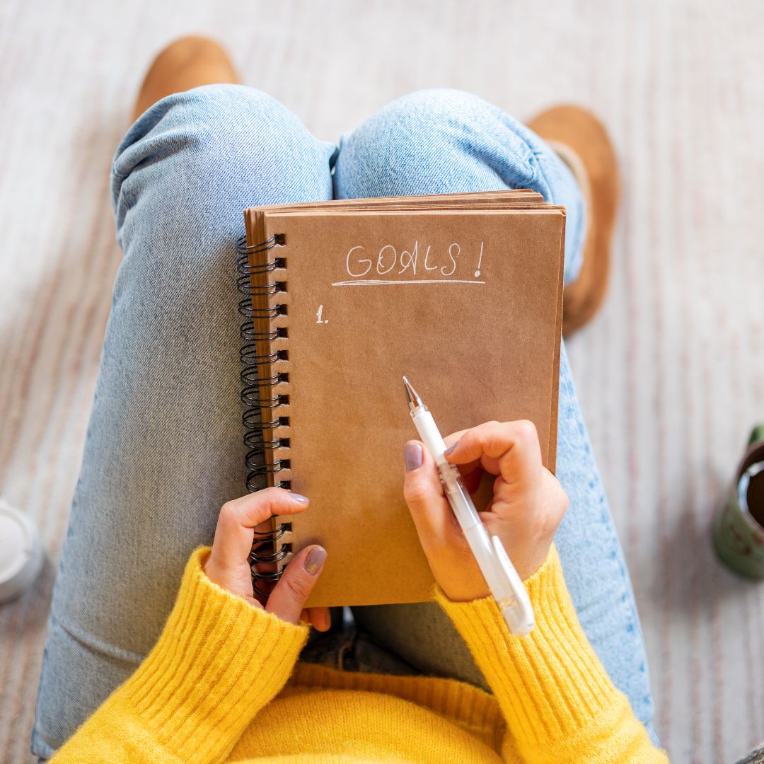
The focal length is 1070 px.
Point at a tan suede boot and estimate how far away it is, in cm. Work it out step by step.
Location: (597, 199)
Edges: (579, 107), (592, 314)
Apparent size = sqrt((592 - 579)**2 + (314 - 107)**2) = 207 px
True size ~ 17.7 cm
Distance from the camera = focal length * true size / apparent size = 1070 * 17.7 / 207 = 91.5 cm
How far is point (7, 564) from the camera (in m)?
0.807
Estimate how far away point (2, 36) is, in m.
0.988
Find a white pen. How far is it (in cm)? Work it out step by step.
Location: (475, 528)
Edges: (403, 379), (527, 633)
Apparent size = sqrt((527 - 403)**2 + (633 - 379)**2) = 283 px
True size ~ 13.9 cm
Distance from the camera = focal length * true size / apparent size = 1070 * 13.9 / 283 = 52.6 cm
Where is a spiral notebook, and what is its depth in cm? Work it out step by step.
Location: (360, 355)
Edges: (265, 591), (470, 193)
Apparent size = sqrt((470 - 265)**2 + (591 - 193)**2) = 448 px
True size ~ 24.3 cm
Distance from the camera = focal length * true size / apparent size = 1070 * 24.3 / 448 = 58.0 cm
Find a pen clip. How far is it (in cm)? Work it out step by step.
Location: (516, 593)
Edges: (496, 535), (525, 636)
Apparent size = sqrt((525 - 496)**2 + (636 - 535)**2) = 105 px
True size ~ 5.0 cm
Distance from the camera = focal length * true size / apparent size = 1070 * 5.0 / 105 = 51.0 cm
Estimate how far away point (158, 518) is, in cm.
60.5
